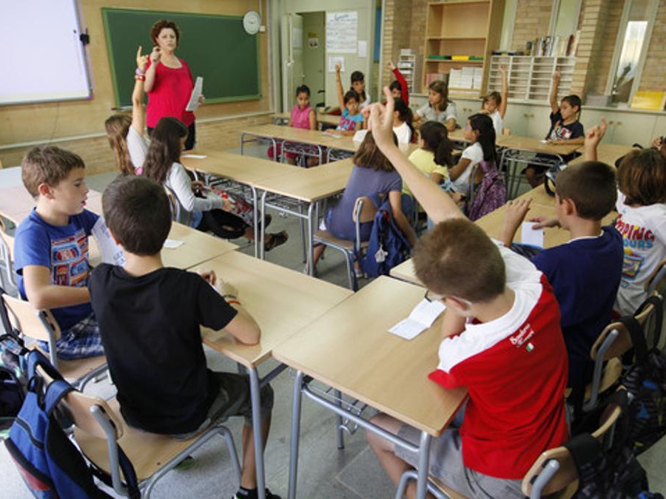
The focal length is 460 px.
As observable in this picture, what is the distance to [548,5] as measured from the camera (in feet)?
20.8

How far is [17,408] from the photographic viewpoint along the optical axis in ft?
4.65

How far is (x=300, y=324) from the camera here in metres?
1.56

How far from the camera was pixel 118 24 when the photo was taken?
20.2ft

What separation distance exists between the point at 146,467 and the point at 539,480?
3.32 feet

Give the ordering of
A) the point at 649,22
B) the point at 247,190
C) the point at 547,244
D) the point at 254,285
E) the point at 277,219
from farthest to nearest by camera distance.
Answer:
the point at 649,22 > the point at 277,219 > the point at 247,190 > the point at 547,244 > the point at 254,285

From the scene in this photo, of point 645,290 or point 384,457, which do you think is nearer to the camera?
point 384,457

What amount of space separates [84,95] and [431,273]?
6.41 m

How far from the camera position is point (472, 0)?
6638 millimetres

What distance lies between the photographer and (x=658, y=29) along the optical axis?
18.8ft

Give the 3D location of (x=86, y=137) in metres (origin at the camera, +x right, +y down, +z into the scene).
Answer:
(-3.35, -1.53, 6.20)

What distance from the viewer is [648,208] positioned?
6.57ft

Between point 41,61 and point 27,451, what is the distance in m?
5.96

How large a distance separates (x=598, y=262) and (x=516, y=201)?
486 millimetres

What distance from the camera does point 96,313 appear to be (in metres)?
1.29

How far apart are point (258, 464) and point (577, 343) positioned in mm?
1138

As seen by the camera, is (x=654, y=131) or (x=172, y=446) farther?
(x=654, y=131)

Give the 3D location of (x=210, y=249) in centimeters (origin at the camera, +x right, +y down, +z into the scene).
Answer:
(-58, 0, 216)

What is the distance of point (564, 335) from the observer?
1.57 metres

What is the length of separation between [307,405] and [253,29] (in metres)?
7.29

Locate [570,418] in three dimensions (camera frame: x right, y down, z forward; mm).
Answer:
(781, 558, 1557)

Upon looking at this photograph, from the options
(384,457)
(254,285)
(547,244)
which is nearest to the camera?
(384,457)

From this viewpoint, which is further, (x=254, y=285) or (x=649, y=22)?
(x=649, y=22)
